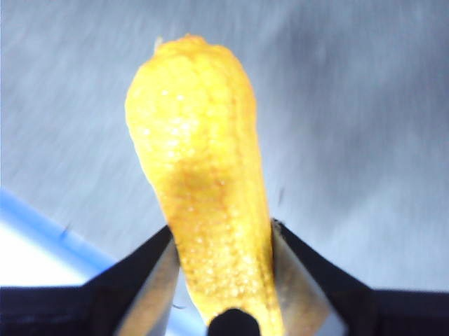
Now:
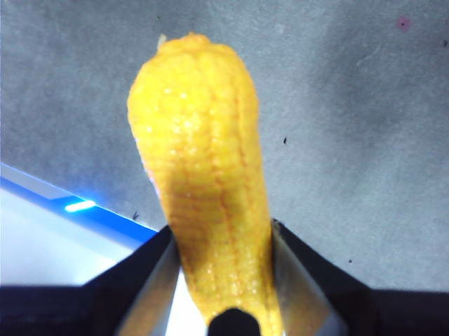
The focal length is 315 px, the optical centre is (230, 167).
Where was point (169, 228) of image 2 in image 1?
on the gripper
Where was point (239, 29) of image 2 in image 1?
[264, 28]
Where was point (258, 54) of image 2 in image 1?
[280, 75]
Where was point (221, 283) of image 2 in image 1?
moved
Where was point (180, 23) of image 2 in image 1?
out of view
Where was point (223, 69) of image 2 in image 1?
moved
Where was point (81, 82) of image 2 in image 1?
[12, 37]
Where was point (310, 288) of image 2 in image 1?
on the gripper
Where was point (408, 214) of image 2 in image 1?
hidden
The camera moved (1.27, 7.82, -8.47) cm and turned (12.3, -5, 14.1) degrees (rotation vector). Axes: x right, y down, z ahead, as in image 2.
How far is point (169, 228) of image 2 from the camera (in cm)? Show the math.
Match in image 1: it moves with the camera, so can't triangulate
Depth ≈ 11.9 cm
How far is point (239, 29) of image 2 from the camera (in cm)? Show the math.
Match in image 1: (264, 28)
Lens distortion: small
With the camera's turn undone = (264, 28) rotated by (-12.3, 5, -14.1) degrees = (264, 94)
Parallax in y = 94 - 29 = 65 px
Pixels from centre = 94 - 167 = -73 px
Depth = (focal length × move down - pixels from centre × move ahead) / parallax = (315 × 7.82 - (-73) × (-8.47)) / 65 = (2463.3 - 618.31) / 65 = 1844.99 / 65 = 28.4 cm
